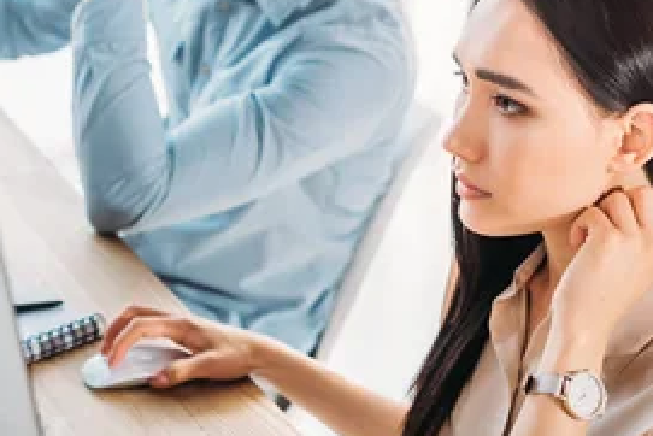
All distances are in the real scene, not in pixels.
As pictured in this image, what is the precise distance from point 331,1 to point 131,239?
41 cm

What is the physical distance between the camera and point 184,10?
232 cm

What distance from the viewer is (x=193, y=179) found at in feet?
6.64

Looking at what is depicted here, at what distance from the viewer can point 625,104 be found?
4.48 feet

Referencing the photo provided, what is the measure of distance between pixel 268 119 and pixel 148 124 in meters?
0.15

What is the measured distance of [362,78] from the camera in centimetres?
211

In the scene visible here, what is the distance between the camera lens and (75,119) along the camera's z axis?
2059 millimetres

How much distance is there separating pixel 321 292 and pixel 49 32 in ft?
1.86

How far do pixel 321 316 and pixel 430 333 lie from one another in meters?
1.17

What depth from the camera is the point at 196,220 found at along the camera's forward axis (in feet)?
7.20

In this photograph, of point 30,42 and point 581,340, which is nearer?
point 581,340

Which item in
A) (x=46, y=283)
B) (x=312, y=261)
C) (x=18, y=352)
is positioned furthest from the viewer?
(x=312, y=261)

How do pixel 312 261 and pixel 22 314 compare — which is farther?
pixel 312 261

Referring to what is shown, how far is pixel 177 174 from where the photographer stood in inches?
79.3

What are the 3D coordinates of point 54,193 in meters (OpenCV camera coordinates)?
(-0.34, -0.03, 2.10)

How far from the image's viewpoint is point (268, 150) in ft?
6.70

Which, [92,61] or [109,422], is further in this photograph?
[92,61]

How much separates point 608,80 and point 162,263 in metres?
0.97

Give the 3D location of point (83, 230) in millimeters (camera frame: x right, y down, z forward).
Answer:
(-288, 14, 2008)

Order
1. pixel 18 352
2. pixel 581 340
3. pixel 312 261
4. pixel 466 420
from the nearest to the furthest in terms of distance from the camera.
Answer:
pixel 18 352, pixel 581 340, pixel 466 420, pixel 312 261

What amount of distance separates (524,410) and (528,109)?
0.25 meters

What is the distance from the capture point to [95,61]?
2031 mm

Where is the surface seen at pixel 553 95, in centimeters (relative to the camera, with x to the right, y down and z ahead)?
(18, -10, 137)
